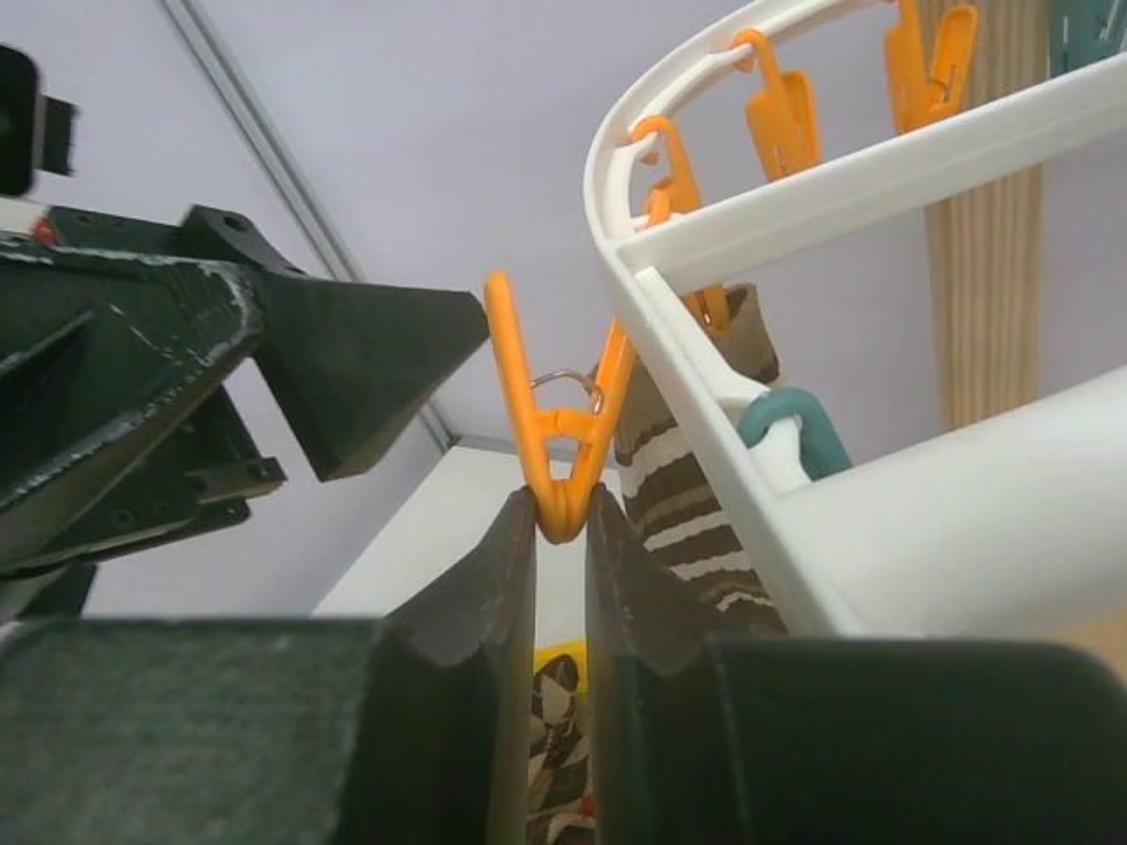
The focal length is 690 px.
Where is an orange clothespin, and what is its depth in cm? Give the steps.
Location: (925, 95)
Edge pixels: (886, 65), (967, 70)
Size in pixels = sqrt((967 - 886)**2 + (70 - 65)**2) = 81 px
Physical size ~ 2.3 cm
Depth = focal length * physical size / size in pixels = 690 * 2.3 / 81 = 19.6 cm
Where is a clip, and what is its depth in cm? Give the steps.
Location: (560, 497)
Edge pixels: (508, 412), (626, 387)
Size in pixels = sqrt((626 - 508)**2 + (412 - 387)**2) = 121 px
Physical size ~ 2.5 cm
Depth = focal length * physical size / size in pixels = 690 * 2.5 / 121 = 14.3 cm
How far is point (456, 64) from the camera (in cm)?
59.6
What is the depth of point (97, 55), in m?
0.65
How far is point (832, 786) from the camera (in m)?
0.03
